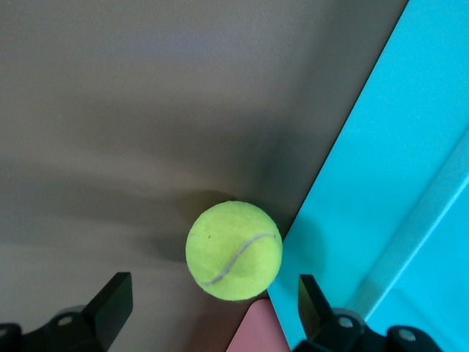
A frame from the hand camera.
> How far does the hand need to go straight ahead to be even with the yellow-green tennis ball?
0.7 cm.
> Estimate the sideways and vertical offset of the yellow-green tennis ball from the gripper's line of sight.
0.9 cm to the right, 1.9 cm up.
